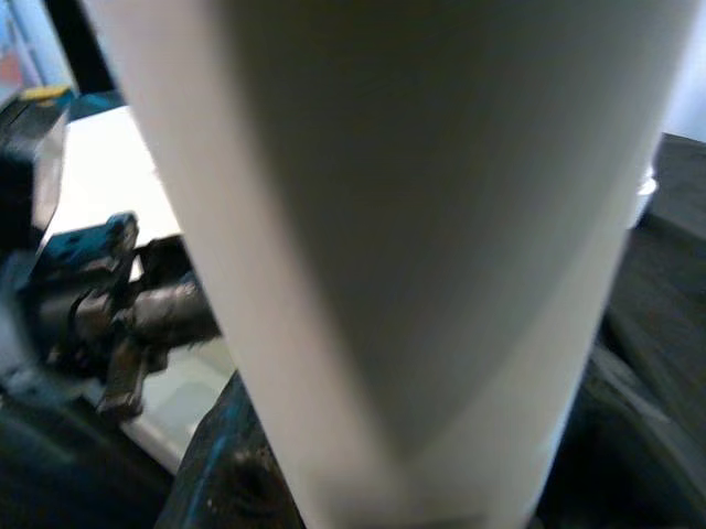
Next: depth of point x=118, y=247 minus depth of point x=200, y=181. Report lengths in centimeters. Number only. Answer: 9.5
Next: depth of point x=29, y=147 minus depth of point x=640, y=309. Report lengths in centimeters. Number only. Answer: -16.2
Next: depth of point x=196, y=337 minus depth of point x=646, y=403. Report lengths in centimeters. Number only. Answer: 7.6
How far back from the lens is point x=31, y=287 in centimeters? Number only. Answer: 12.5
